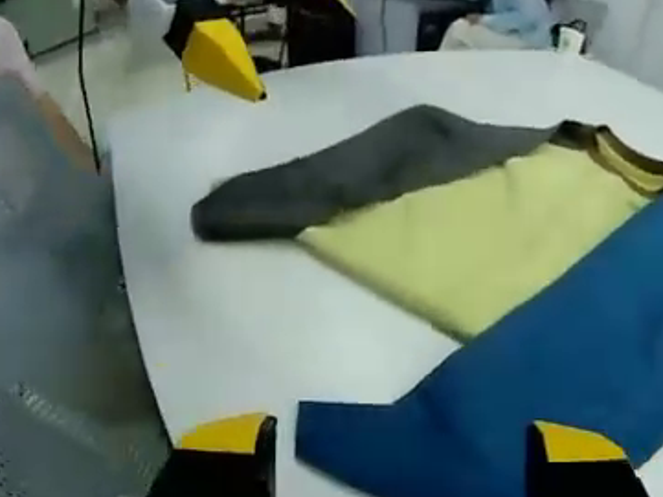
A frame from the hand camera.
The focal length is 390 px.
Can you estimate how far the spot at 443,213 is from the spot at 427,321, in m? Roughly is fine.
Answer: 0.10 meters
Camera-to-spot at 254,30 range, in m? Roughly is fine.
Answer: 3.99 meters
Say whether the spot at 443,213 is located less than 0.1 meters from the camera that shot this.
Answer: nope
